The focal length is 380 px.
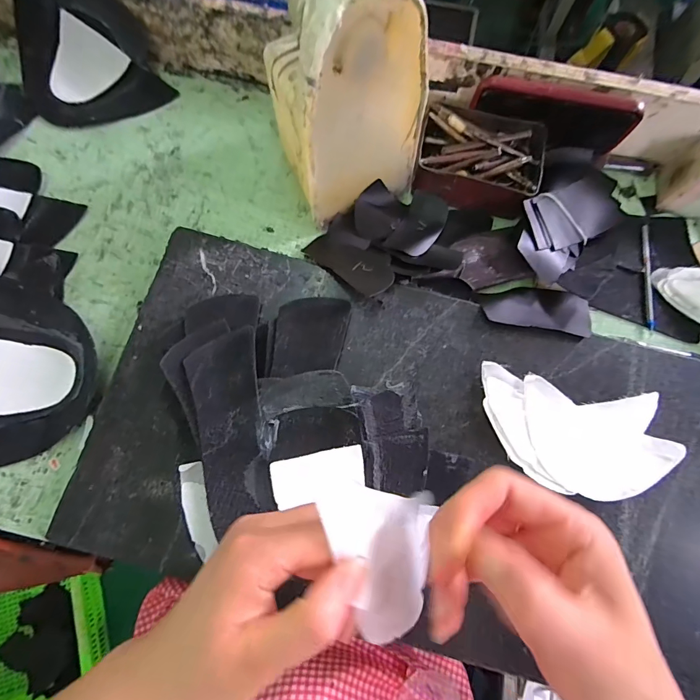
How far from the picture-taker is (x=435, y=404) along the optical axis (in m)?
0.351

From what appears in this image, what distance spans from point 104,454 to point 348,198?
13.16 inches

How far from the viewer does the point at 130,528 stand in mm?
319

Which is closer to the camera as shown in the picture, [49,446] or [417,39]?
[417,39]

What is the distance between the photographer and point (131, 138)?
17.31 inches

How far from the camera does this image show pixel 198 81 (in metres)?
0.462

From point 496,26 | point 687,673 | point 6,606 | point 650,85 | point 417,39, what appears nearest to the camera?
point 417,39

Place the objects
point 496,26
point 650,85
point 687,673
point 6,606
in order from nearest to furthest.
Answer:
point 687,673
point 650,85
point 6,606
point 496,26

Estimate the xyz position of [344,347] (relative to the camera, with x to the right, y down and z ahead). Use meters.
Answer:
(-0.005, -0.002, 0.357)

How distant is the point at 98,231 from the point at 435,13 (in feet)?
5.011

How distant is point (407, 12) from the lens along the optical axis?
0.246 meters

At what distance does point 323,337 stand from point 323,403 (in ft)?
0.217

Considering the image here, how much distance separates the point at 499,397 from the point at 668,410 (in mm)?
162

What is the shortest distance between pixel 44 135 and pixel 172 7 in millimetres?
200

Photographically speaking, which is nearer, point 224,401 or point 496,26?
point 224,401

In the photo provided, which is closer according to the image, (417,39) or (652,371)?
(417,39)

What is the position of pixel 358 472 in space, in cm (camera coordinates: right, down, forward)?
(0.7, 9.8, 30.8)

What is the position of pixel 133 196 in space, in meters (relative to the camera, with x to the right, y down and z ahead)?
(-0.238, -0.168, 0.421)

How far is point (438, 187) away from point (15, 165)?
459 mm

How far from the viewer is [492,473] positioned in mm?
182

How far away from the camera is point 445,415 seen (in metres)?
0.348

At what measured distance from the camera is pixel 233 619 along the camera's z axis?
0.157 m

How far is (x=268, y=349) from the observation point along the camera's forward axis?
0.350 m
